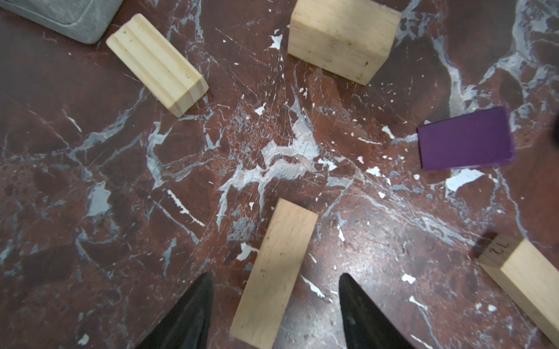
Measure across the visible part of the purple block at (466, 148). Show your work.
Actual size ≈ 3.1 cm
Endpoints: (460, 116), (470, 168)
Apparent size = √((470 - 460)² + (168 - 116)²) = 53 px
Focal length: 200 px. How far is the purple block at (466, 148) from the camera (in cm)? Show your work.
Depth = focal length × actual size / apparent size = 200 × 3.1 / 53 = 11.7 cm
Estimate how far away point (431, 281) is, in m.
0.127
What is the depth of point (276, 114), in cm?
13.7
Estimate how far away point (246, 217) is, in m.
0.129
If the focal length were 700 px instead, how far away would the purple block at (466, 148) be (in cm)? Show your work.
Depth = focal length × actual size / apparent size = 700 × 3.1 / 53 = 40.9 cm
